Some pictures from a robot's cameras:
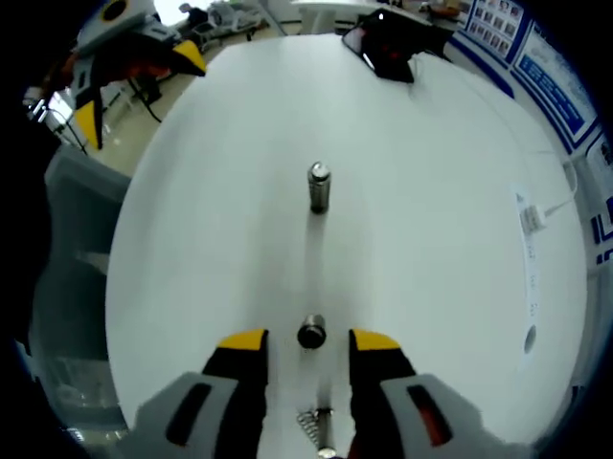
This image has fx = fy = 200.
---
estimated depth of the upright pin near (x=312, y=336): 9.3 cm
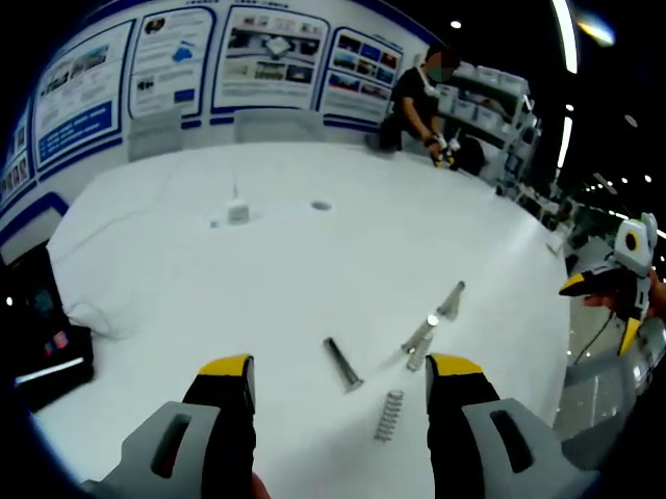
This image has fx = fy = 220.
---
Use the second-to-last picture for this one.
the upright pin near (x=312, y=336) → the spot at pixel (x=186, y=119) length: 33.5 cm
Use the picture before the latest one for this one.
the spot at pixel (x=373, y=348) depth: 8.6 cm
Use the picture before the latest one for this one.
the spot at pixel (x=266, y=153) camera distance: 19.7 cm
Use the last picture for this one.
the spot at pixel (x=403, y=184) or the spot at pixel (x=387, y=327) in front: The spot at pixel (x=387, y=327)
